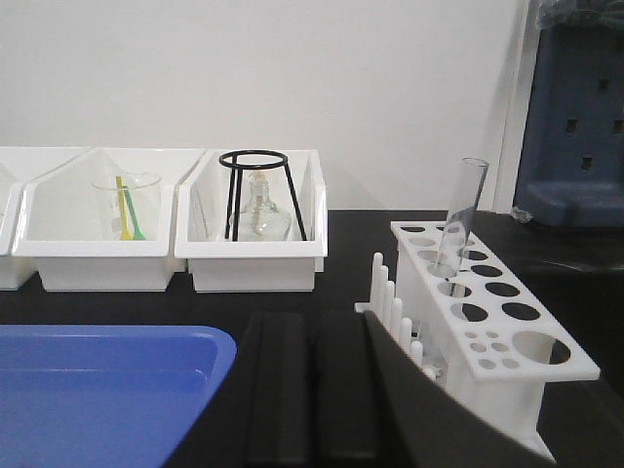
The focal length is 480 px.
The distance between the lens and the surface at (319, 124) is 73.0 centimeters.
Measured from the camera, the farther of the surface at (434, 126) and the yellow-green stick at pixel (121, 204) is the surface at (434, 126).
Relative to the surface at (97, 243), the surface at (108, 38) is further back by 19.9 centimeters.
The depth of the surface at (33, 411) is 35.5 centimeters.
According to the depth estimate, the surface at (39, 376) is 39.0 centimeters from the camera.
